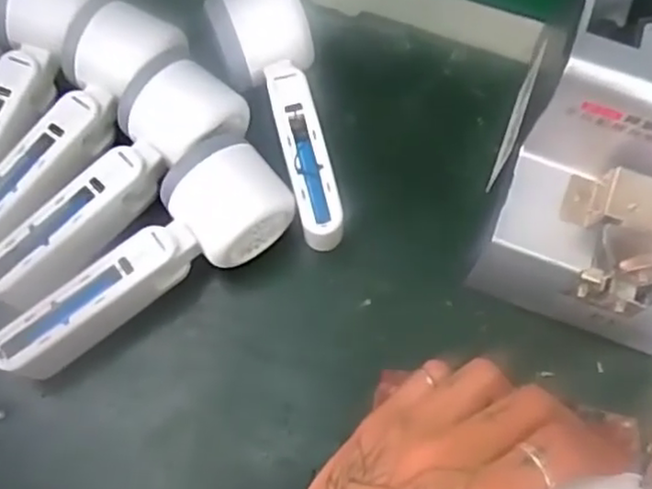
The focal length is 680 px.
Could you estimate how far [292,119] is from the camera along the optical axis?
1.256ft

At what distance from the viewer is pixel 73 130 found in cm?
37.6

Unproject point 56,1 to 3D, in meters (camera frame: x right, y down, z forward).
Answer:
(-0.158, -0.143, 0.403)

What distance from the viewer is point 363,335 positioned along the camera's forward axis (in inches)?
15.23

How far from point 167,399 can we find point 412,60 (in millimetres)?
257

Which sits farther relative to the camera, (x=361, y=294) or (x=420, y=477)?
(x=361, y=294)

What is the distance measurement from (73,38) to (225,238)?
0.145m

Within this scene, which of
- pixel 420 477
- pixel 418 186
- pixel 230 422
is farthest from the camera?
pixel 418 186

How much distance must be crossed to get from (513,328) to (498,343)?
0.48 inches

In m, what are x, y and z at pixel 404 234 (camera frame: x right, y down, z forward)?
(0.047, -0.006, 0.404)

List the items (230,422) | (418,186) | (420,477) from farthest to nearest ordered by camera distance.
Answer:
(418,186), (230,422), (420,477)

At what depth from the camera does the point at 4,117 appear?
14.87 inches

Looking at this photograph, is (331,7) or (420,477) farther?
(331,7)

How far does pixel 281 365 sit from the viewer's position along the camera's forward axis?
376mm

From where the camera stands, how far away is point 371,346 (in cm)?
38.6

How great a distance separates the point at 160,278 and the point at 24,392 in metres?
0.094

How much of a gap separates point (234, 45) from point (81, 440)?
23.1 cm

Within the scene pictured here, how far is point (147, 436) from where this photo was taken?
364 mm

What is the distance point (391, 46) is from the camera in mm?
441

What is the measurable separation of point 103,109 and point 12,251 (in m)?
0.092

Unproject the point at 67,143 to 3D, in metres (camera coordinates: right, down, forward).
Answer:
(-0.140, -0.055, 0.376)

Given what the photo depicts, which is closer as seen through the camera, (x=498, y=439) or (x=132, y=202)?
(x=498, y=439)

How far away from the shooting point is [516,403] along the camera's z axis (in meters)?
0.290
